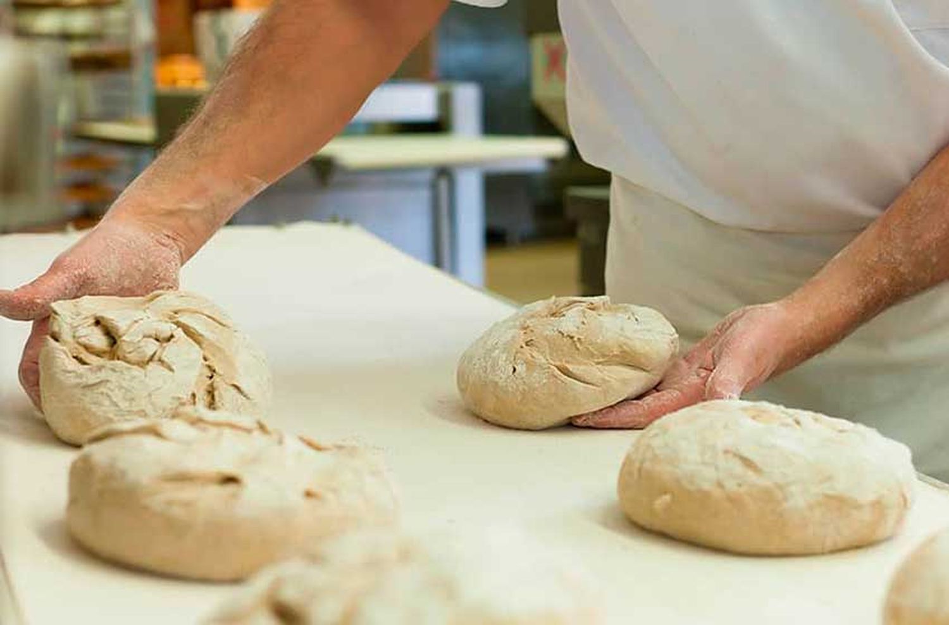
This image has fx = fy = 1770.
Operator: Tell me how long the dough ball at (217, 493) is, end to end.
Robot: Roughly 0.23 m
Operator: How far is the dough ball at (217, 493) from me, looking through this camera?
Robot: Roughly 1.22 m
